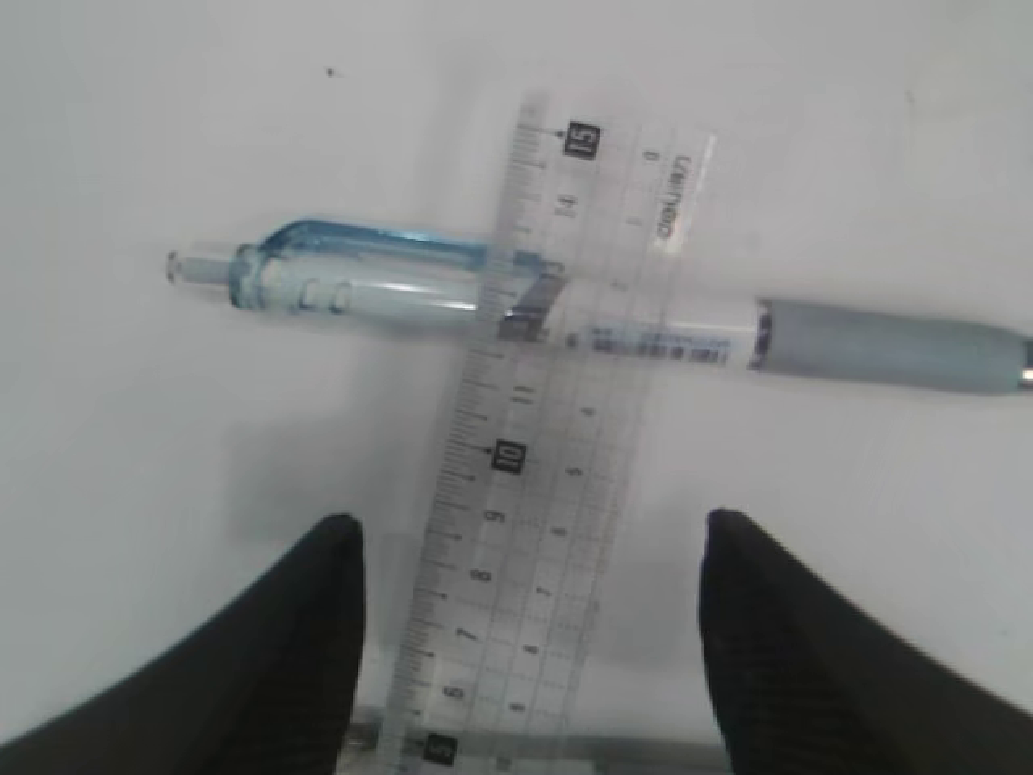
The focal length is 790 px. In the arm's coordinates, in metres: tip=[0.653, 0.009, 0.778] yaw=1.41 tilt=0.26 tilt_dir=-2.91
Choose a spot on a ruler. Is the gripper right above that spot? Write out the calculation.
Ruler: pixel (533, 486)
Where the gripper would land: (538, 544)
Gap right in the image ≈ -0.002 m
Gap up in the image ≈ 0.010 m
Image right, in the arm's axes = (cos(yaw), sin(yaw)) = (cos(1.41), sin(1.41)) = (0.160, 0.987)
Image up, in the arm's axes = (-sin(yaw), cos(yaw)) = (-0.987, 0.160)
Move = gap right × image right + gap up × image up = -0.002 × (0.160, 0.987) + 0.010 × (-0.987, 0.160) = (-0.010, 0.000) m
Goal = tip + move = (0.653, 0.009) + (-0.010, 0.000) = (0.643, 0.009) m
Distance to move = √((-0.010)² + 0.000²) = 0.010 m
Lined up (within 0.02 m)? 0.010 < 0.02, so yes
